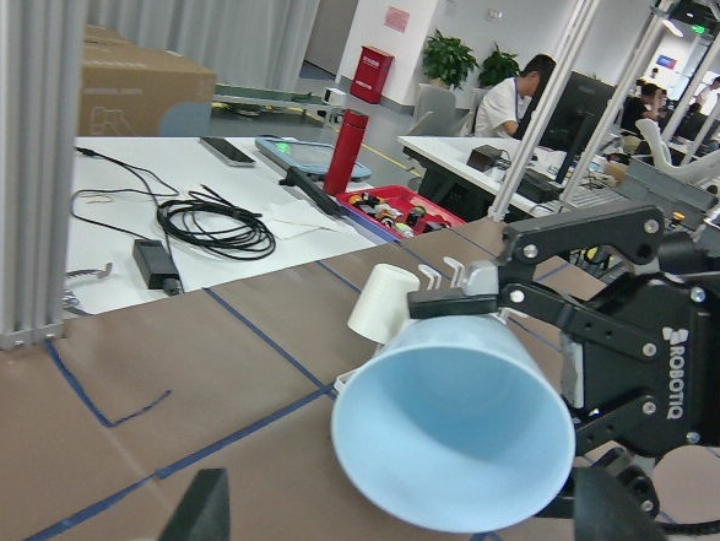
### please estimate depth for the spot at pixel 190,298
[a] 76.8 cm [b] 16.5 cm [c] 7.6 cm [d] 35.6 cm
a

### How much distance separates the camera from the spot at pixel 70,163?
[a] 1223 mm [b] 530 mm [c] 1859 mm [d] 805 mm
b

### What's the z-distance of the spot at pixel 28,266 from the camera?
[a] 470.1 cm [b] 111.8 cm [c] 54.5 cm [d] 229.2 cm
c

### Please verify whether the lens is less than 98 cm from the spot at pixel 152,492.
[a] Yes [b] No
a

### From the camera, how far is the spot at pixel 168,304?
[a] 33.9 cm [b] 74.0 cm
b

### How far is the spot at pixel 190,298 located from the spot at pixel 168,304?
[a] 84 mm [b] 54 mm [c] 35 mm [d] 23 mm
c

